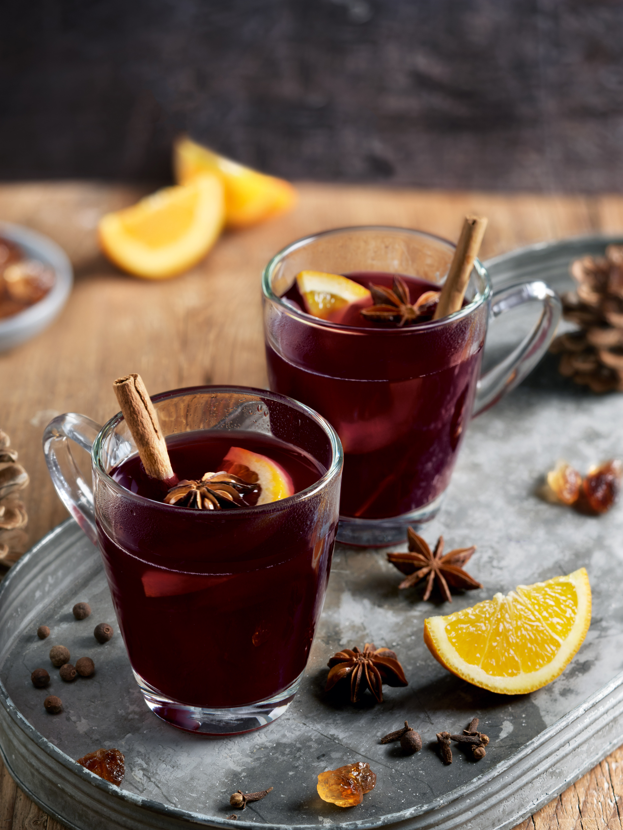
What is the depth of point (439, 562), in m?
0.97
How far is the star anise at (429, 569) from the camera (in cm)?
97.8
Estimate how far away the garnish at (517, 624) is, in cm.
92.4
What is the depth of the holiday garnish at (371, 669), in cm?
92.4
